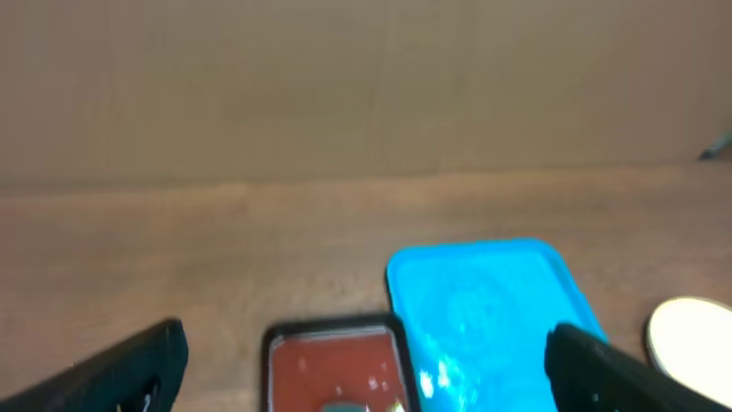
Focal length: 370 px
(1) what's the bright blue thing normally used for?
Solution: holding or carrying things
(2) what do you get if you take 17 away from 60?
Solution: 60 minus 17 is 43.
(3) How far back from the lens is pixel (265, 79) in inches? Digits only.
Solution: 22.1
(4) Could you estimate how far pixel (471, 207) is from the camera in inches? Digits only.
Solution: 28.0
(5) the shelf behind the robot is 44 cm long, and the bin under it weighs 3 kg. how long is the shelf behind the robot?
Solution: the shelf is 44 cm long.
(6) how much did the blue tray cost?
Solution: the photo doesn't show a price, so i can't tell.
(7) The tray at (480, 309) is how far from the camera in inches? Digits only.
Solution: 22.3
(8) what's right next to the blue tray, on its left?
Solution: a dark-rimmed, reddish-brown tray
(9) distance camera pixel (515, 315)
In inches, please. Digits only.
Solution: 22.3
